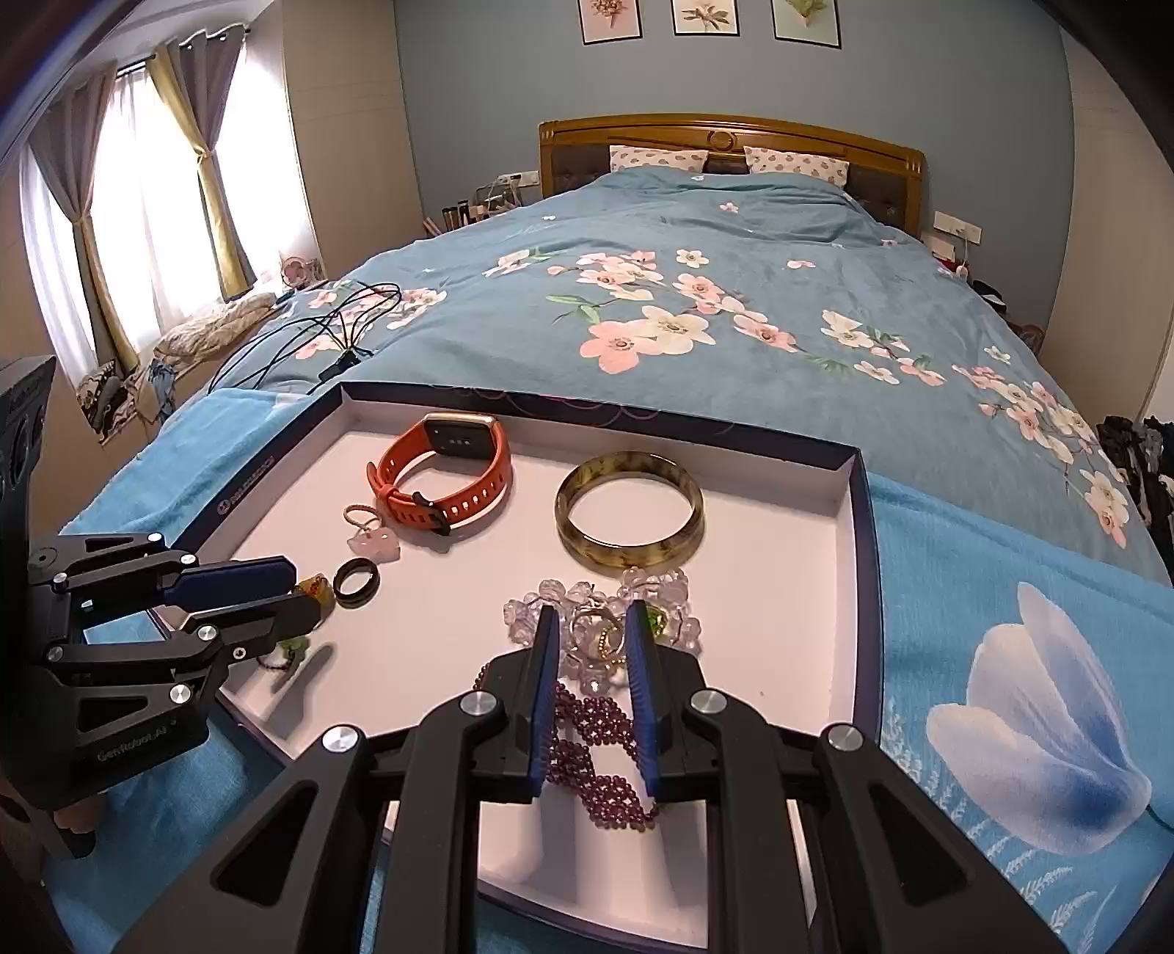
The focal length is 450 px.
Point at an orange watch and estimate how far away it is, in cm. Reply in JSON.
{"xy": [446, 432], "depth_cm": 21.6}
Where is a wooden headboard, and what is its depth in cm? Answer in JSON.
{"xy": [882, 173], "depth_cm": 115.9}
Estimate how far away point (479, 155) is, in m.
1.90
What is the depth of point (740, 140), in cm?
135.4
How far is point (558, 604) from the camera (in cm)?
15.9
